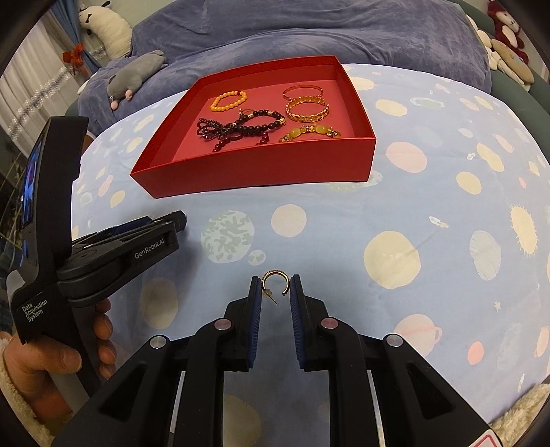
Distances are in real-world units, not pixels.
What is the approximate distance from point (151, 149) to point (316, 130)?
0.20 m

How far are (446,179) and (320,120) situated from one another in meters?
0.16

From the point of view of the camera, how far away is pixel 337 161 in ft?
0.52

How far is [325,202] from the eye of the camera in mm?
176

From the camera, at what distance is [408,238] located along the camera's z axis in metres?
0.14

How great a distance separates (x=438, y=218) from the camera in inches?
5.72

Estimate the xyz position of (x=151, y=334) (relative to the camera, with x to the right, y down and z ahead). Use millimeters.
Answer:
(-111, 91, 150)

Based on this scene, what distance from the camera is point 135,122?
0.40 meters

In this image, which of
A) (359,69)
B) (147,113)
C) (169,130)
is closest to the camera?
(169,130)

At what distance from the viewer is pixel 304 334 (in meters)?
0.07

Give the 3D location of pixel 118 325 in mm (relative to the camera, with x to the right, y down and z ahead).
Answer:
(-162, 96, 159)

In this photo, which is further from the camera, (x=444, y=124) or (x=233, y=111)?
(x=233, y=111)

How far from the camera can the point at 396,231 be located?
150 millimetres

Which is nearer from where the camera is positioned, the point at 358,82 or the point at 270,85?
the point at 358,82

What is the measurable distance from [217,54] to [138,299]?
42.09 inches

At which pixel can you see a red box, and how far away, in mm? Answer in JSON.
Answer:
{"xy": [261, 175], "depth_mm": 183}

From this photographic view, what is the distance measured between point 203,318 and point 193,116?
0.30 metres

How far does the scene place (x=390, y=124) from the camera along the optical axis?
209mm
